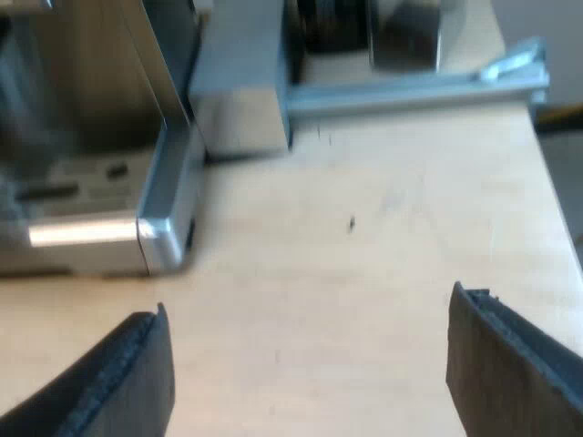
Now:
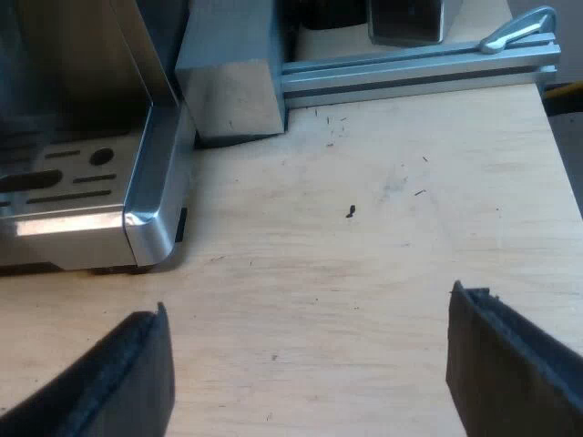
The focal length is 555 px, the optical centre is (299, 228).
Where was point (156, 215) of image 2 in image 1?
[167, 225]
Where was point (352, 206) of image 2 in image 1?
[353, 220]
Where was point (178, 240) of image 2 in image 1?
[187, 249]
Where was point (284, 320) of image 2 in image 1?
[287, 323]
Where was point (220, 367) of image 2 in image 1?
[226, 366]
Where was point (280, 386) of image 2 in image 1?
[282, 384]
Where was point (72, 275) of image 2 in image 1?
[85, 280]
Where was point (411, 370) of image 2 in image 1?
[406, 370]
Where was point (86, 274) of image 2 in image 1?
[98, 280]
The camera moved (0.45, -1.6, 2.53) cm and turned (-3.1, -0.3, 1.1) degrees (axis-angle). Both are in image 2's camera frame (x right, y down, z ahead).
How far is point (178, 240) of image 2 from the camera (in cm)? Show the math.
Match in image 1: (187, 249)
Lens distortion: small
Corrected for the turn = (187, 249) rotated by (3.1, 0.3, -1.1) degrees = (190, 221)
Disparity in y = 221 − 240 = -19 px
Pixels from centre = 221 − 228 = -7 px
Depth = (focal length × move down − pixels from centre × move ahead) / disparity = (555 × (-1.6) − (-7) × 2.53) / (-19) = (-888 − (-17.71)) / (-19) = -870.29 / (-19) = 45.8 cm
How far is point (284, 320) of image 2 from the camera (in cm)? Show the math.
Match in image 1: (287, 323)
Lens distortion: small
Corrected for the turn = (287, 323) rotated by (3.1, 0.3, -1.1) degrees = (292, 293)
Disparity in y = 293 − 320 = -27 px
Pixels from centre = 293 − 228 = 65 px
Depth = (focal length × move down − pixels from centre × move ahead) / disparity = (555 × (-1.6) − 65 × 2.53) / (-27) = (-888 − 164.45) / (-27) = -1052.45 / (-27) = 39.0 cm
